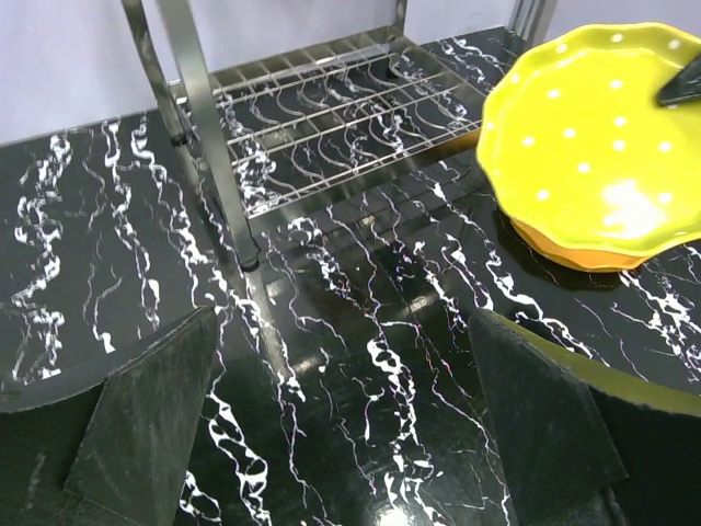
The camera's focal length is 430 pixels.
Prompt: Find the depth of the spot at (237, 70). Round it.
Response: Close to 61 cm.

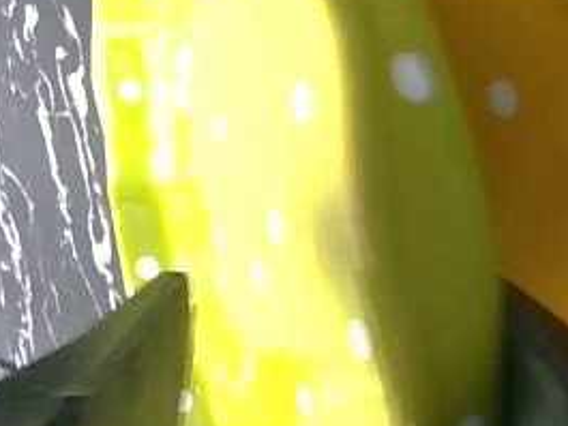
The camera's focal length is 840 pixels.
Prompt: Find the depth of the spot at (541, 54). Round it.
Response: Close to 14 cm.

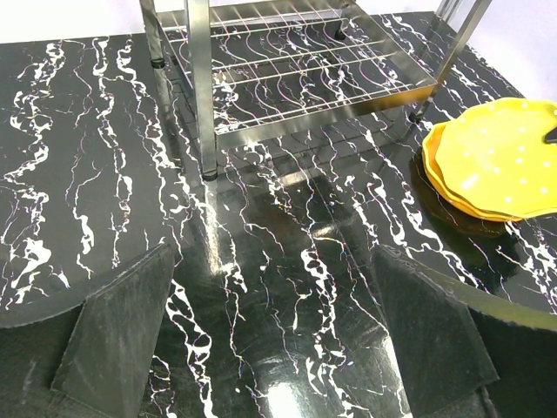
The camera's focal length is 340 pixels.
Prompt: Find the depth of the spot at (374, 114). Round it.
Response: Close to 58 cm.

